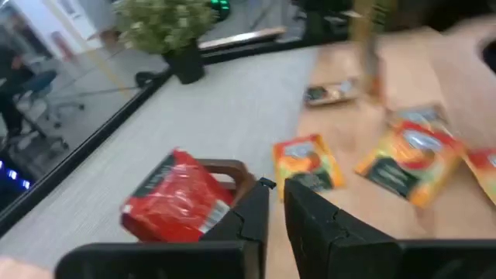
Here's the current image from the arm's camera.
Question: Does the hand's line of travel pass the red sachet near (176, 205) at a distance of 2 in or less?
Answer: No

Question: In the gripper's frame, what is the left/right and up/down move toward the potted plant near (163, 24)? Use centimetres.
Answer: Left 16.5 cm; up 10.0 cm

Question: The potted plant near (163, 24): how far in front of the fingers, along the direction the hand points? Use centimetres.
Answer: 38.6 cm

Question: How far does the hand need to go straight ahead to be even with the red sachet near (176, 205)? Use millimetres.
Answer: 59 mm

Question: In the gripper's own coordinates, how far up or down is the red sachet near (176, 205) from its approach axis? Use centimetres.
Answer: Down 5.1 cm

